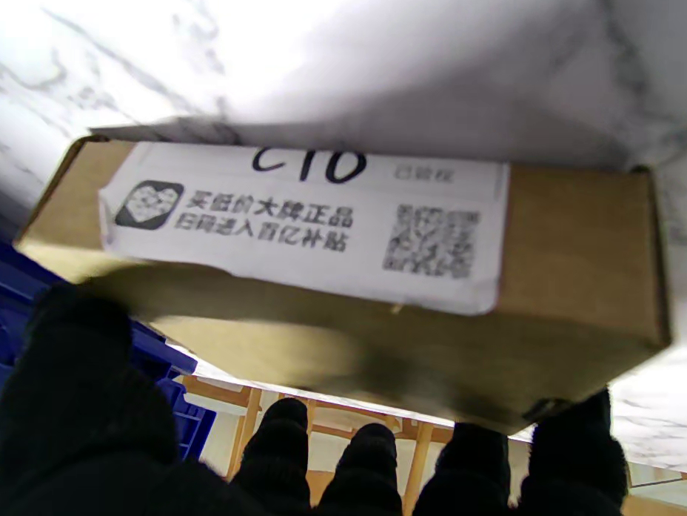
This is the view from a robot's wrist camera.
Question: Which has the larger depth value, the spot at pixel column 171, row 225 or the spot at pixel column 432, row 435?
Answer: The spot at pixel column 432, row 435

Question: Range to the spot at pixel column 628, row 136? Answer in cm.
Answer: About 6.2 cm

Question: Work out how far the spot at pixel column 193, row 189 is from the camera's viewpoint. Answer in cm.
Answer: About 7.0 cm

